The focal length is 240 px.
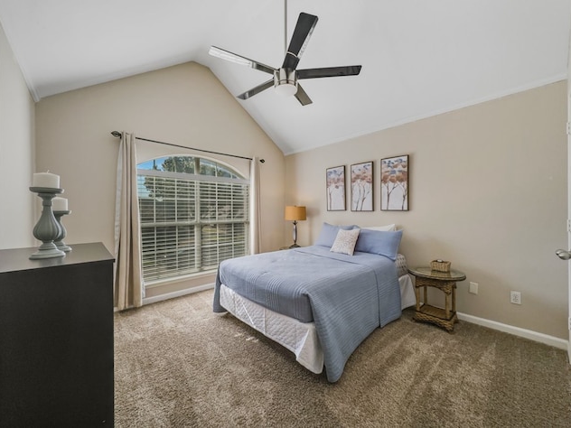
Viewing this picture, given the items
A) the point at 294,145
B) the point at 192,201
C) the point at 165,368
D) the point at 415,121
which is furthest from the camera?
the point at 294,145

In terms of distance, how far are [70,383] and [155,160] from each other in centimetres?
295

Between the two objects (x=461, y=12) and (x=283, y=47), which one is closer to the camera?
(x=461, y=12)

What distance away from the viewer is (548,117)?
2.18 metres

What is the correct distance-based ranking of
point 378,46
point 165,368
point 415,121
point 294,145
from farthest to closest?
point 294,145
point 415,121
point 378,46
point 165,368

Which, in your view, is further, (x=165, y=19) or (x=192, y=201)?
(x=192, y=201)

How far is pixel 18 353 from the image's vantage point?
842 millimetres

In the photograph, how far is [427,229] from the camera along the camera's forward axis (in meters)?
2.97

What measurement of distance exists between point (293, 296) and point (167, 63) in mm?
3465

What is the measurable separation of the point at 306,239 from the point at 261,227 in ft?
2.92

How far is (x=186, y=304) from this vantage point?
3199 mm

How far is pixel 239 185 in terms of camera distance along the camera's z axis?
14.0 feet

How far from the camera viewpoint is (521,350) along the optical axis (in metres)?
2.07

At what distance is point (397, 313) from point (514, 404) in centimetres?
117

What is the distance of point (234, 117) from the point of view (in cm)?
409

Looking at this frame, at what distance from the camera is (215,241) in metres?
4.00

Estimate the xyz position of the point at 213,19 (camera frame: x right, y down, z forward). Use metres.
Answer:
(-0.79, -2.13, 2.59)

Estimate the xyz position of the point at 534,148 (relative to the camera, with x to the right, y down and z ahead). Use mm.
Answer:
(2382, -627, 2248)

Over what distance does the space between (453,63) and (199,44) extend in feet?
9.86

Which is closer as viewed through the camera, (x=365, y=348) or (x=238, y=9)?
(x=365, y=348)

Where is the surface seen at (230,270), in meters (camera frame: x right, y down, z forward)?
(-0.60, 0.62, 2.57)

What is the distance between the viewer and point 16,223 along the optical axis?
1813 mm

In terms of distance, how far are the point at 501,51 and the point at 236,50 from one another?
2936 mm
